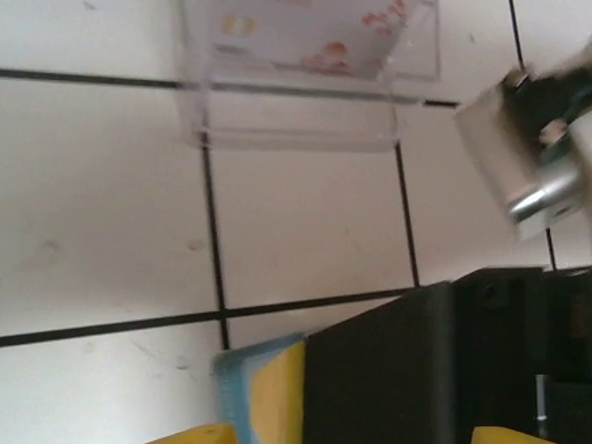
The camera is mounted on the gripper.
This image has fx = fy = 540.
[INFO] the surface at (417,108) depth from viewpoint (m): 0.287
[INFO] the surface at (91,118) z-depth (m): 0.224
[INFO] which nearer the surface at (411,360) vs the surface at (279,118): surface at (411,360)
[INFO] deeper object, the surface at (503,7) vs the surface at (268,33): surface at (503,7)
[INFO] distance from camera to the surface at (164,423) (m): 0.211
